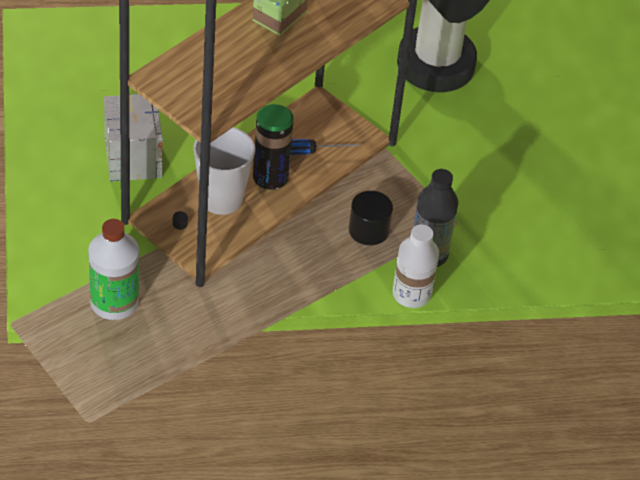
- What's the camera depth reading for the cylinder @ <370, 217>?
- 2.85 metres.
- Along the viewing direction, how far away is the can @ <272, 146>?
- 2.85 metres.
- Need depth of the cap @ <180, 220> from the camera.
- 2.86 metres.
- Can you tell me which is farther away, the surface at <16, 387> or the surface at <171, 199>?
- The surface at <16, 387>.
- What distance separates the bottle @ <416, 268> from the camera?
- 2.75 metres.
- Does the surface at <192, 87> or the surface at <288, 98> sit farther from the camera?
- The surface at <288, 98>.
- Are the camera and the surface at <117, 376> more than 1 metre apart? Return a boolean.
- True
